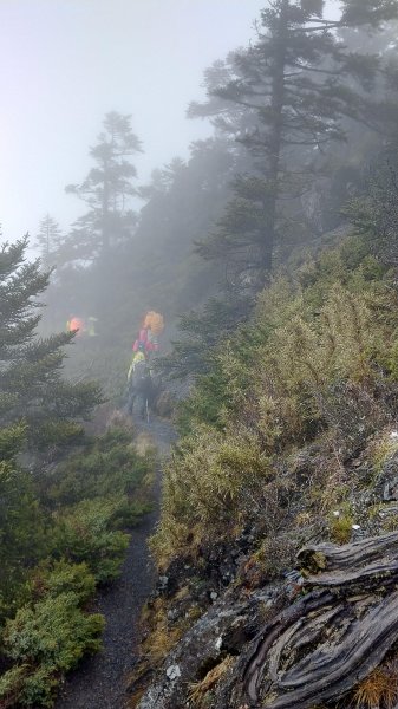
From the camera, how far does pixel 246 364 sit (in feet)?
36.4

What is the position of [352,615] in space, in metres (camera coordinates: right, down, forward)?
(1.13, 1.92, 3.25)

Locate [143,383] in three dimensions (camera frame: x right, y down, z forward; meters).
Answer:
(-2.98, 1.55, 23.61)

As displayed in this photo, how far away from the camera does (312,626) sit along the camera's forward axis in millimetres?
3391

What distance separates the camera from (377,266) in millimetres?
11000

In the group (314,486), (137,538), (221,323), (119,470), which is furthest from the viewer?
(221,323)

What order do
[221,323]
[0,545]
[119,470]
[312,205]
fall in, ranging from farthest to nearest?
1. [312,205]
2. [221,323]
3. [119,470]
4. [0,545]

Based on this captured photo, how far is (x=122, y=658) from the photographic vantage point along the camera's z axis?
6.70 metres

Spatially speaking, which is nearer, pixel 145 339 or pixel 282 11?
pixel 282 11

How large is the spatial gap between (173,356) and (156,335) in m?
12.9

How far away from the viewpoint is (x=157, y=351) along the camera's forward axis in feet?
101

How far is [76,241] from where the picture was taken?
4656 cm

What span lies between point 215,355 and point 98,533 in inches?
264

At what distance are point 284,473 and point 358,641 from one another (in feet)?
10.7

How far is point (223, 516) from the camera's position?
6.45 meters

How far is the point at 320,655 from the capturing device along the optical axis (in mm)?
3133

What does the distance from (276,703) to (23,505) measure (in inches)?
320

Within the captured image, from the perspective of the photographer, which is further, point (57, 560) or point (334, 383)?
point (57, 560)

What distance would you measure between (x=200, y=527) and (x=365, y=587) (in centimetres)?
419

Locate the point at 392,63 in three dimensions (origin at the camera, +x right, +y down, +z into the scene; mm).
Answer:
(10538, -15839, 23953)

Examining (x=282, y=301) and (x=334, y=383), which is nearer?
(x=334, y=383)

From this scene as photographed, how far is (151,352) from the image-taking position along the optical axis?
30641 millimetres

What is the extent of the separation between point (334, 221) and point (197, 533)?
20.7 meters
